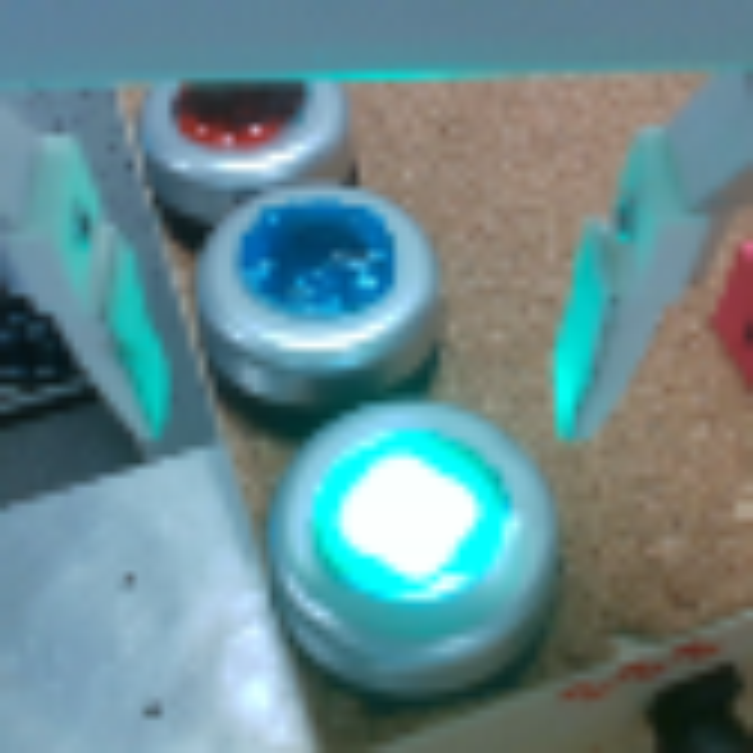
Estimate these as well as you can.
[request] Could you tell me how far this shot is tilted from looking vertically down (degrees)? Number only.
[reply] 37
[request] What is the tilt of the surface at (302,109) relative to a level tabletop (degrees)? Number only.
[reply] 13
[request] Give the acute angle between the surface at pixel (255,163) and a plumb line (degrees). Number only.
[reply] 63
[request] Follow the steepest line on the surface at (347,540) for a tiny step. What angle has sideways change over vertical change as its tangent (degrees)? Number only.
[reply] 88
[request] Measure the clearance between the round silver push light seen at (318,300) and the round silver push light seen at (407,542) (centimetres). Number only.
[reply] 1.4
